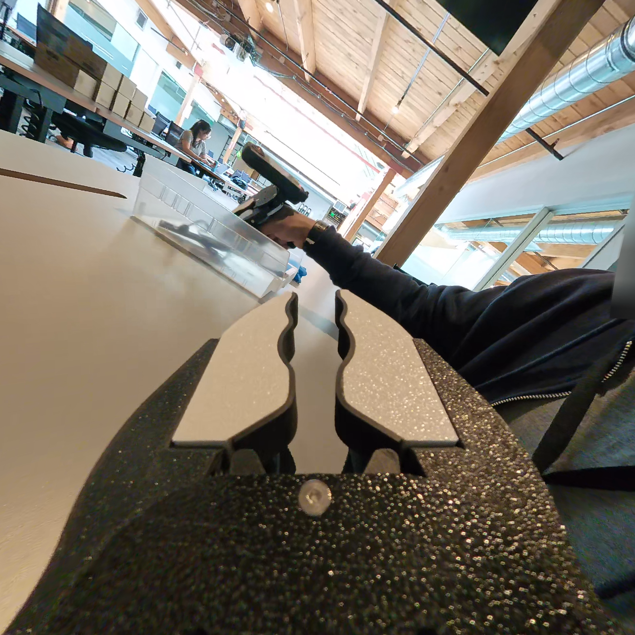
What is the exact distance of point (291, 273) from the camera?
57.8cm

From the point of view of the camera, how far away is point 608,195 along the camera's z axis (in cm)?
211.4

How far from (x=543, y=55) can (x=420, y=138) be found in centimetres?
370.5

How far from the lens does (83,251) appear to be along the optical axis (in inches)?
11.33

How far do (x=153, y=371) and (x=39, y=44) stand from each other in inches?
114.54

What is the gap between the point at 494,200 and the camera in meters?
3.692

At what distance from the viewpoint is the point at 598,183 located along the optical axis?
226.5cm

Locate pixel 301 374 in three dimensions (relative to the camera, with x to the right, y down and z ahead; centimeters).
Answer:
(-2.1, 7.4, 34.4)

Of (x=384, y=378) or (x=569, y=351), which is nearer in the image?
(x=384, y=378)

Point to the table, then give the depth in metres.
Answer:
(85,309), 0.223 metres

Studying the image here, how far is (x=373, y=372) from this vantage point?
0.263ft

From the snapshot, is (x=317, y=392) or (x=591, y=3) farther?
(x=591, y=3)

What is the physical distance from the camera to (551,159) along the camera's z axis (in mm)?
3059

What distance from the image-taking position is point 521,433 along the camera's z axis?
270 mm

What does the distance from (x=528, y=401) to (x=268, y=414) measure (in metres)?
0.343

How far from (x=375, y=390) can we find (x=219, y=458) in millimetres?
43

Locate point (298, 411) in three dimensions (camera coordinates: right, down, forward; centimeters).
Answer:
(-1.9, 9.8, 27.7)

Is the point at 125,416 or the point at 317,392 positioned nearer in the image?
the point at 125,416
